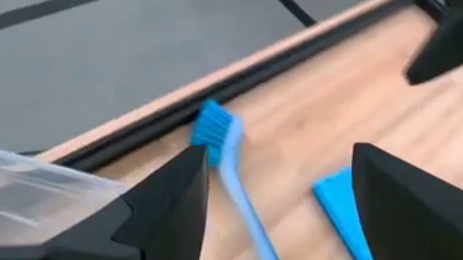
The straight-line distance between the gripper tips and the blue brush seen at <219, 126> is 30 centimeters.
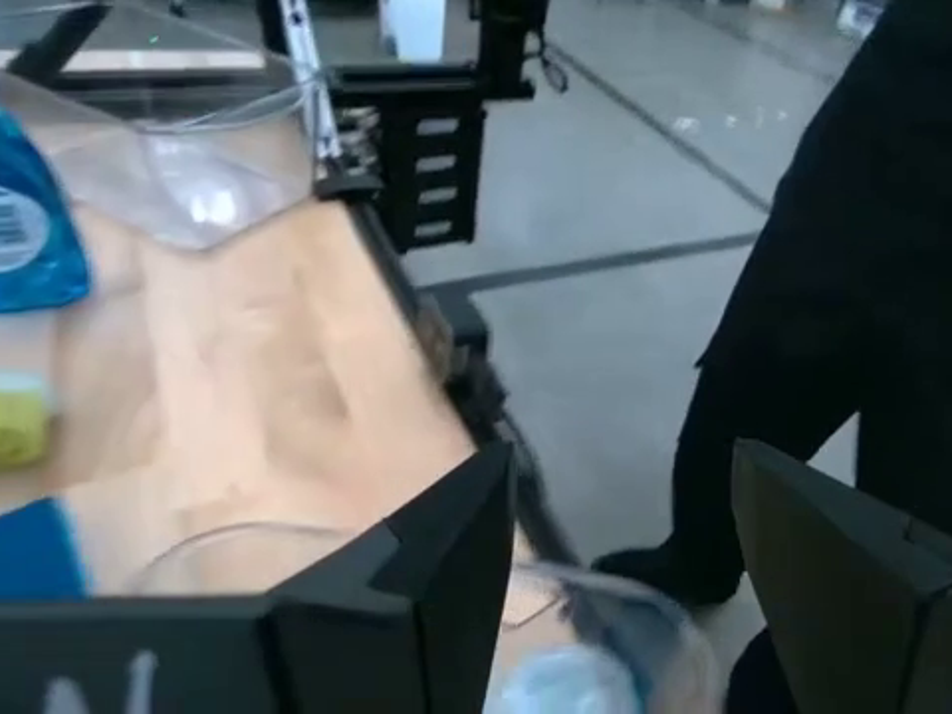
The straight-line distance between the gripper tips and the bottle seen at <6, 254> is 44 centimeters.
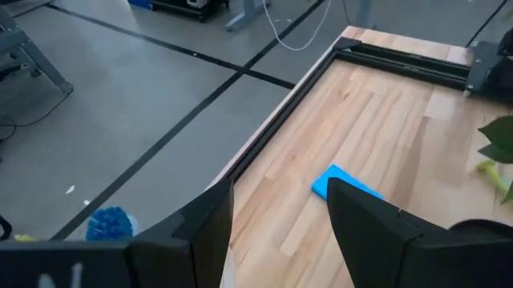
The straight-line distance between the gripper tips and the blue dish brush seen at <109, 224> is 21 centimeters.
